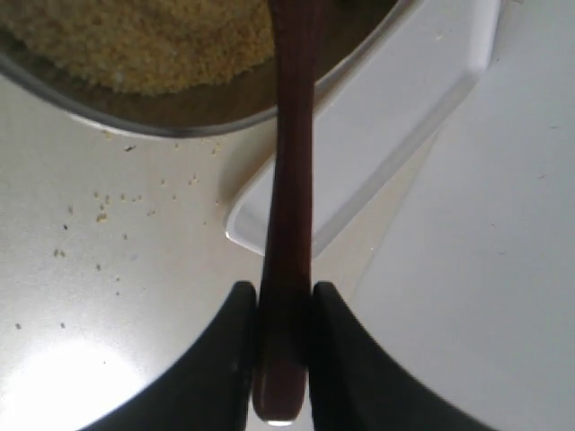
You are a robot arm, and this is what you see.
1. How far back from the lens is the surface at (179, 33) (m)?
The surface at (179, 33) is at a depth of 0.11m.
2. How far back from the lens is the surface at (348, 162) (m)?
The surface at (348, 162) is at a depth of 0.35m.
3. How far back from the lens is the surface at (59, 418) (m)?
The surface at (59, 418) is at a depth of 0.29m.
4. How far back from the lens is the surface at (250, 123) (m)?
The surface at (250, 123) is at a depth of 0.12m.
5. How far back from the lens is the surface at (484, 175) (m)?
The surface at (484, 175) is at a depth of 0.46m.
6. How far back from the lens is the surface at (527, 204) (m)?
The surface at (527, 204) is at a depth of 0.43m.
